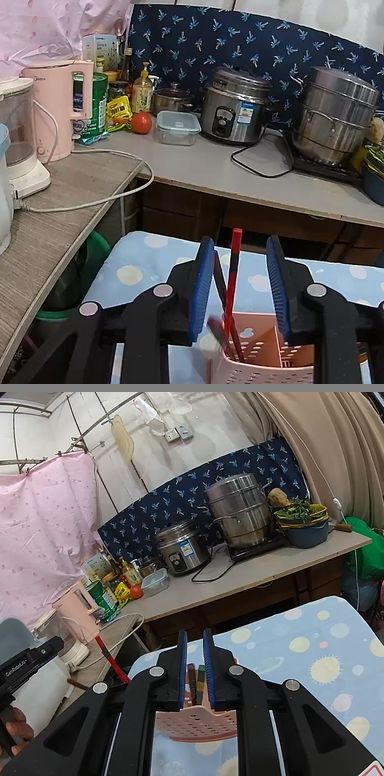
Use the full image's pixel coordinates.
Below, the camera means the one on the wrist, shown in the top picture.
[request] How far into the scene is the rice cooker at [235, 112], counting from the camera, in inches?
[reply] 32.3
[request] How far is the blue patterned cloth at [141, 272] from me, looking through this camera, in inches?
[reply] 17.2
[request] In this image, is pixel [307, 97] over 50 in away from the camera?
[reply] no
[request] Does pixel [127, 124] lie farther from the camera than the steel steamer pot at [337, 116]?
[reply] yes
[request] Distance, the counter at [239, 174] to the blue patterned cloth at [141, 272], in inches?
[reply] 16.6
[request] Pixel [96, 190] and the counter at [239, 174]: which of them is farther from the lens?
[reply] counter at [239, 174]
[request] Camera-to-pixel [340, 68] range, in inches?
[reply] 34.4
